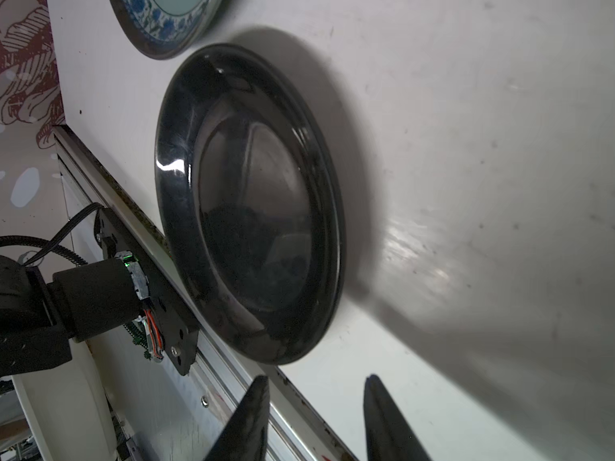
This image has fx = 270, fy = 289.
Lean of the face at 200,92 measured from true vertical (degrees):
67 degrees
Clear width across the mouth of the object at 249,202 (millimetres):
128 mm
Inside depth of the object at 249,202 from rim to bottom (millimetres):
11 mm
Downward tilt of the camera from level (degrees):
48 degrees
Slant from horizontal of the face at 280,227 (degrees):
0 degrees
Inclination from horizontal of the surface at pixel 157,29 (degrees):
34 degrees
